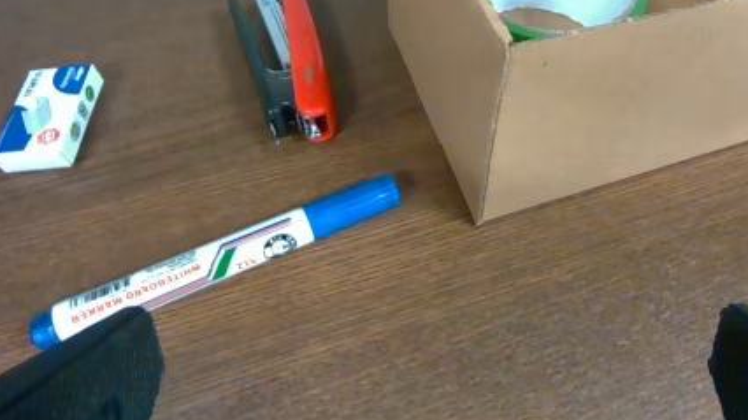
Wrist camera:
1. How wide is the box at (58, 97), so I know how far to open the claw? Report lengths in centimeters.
3.4
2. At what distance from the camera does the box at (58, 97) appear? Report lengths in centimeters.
25.7
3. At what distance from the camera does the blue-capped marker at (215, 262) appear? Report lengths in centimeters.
21.3
